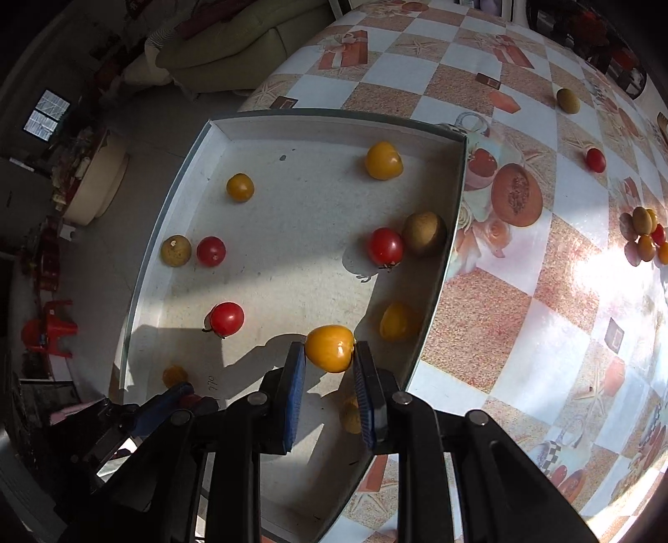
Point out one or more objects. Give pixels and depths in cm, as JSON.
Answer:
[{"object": "yellow fruit", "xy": [330, 348], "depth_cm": 10.9}, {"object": "white tray", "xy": [334, 125], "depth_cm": 15.8}]

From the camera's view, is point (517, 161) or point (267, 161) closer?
point (517, 161)

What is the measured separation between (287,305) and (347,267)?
4.5cm

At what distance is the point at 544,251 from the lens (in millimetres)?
125

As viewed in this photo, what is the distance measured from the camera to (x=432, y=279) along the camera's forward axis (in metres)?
0.143

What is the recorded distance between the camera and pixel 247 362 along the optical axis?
0.167 meters

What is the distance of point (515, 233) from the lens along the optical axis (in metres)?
0.133

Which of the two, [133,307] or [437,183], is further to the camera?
[133,307]

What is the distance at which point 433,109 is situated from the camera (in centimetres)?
16.4

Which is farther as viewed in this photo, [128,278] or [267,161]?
[128,278]

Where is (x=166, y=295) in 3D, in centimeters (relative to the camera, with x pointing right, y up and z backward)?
(-14.7, -1.0, -20.1)

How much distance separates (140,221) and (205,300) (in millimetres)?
1421

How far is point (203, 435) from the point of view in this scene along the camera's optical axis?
6.5cm

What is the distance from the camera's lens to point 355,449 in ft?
0.457

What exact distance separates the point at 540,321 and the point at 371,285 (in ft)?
0.378

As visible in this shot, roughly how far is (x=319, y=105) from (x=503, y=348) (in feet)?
0.799

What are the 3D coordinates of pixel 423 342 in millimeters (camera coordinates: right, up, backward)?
(44, -26, -110)

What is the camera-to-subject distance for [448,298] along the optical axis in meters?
0.142
